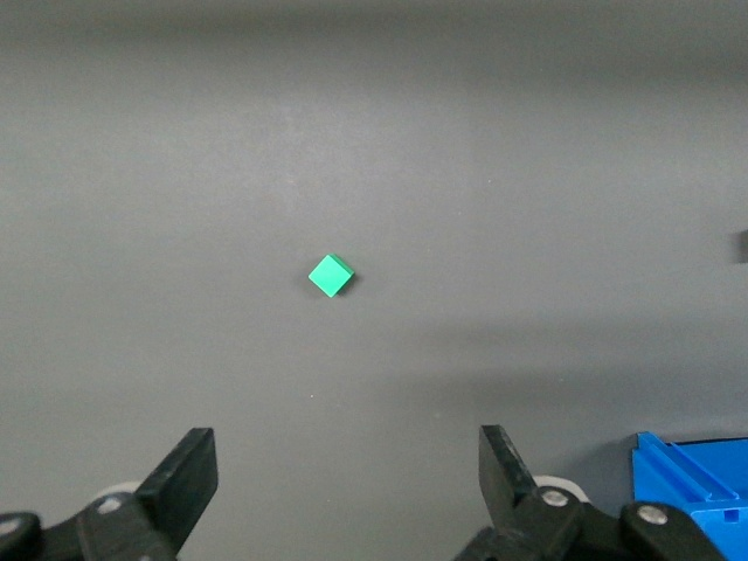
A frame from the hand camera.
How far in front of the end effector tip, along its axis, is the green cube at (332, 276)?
0.364 m.
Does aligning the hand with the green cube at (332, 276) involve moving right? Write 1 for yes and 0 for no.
0
